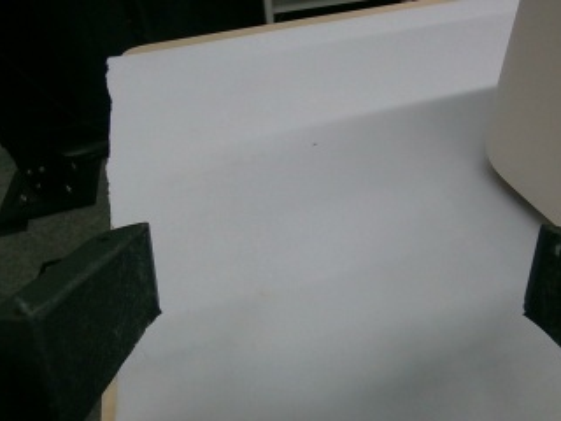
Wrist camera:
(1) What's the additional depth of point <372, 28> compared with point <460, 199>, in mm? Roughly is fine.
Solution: That's about 172 millimetres.
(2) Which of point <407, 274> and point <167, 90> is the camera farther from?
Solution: Point <167, 90> is the more distant one.
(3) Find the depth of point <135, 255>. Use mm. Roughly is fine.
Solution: 85 millimetres from the camera.
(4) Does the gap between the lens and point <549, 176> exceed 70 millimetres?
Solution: yes
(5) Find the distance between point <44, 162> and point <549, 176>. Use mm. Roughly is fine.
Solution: Roughly 1422 millimetres.
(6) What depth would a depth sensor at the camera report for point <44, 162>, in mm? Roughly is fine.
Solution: 1275 millimetres.
